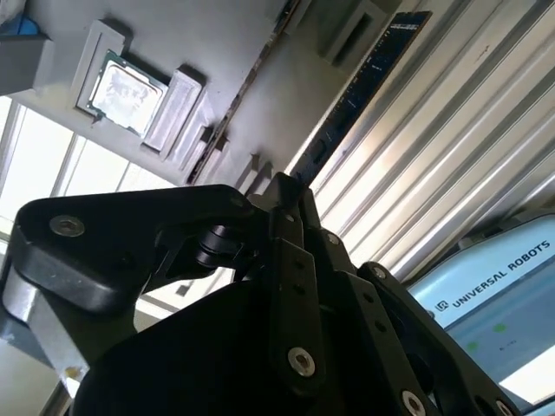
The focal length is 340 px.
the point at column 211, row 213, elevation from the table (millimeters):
135
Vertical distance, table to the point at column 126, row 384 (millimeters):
188
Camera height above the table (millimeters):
223
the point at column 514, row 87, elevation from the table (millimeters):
0
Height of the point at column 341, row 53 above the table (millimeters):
17
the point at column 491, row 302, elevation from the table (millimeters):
33
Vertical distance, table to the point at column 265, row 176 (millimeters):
18
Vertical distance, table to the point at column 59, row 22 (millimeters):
0
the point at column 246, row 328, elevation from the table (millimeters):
170
